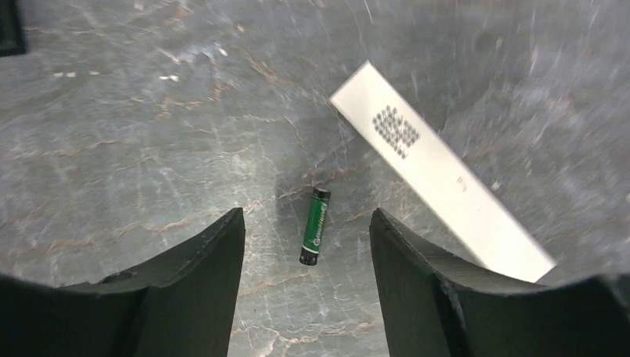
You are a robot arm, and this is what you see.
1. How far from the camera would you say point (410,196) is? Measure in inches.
Close to 7.4 inches.
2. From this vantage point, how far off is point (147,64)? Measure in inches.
About 7.3 inches.
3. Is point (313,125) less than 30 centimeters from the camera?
Yes
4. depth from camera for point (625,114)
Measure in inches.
Its depth is about 7.0 inches.
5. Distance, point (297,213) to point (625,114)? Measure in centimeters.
About 18.3 centimeters apart.
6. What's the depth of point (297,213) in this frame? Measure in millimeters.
That's 192 millimeters.
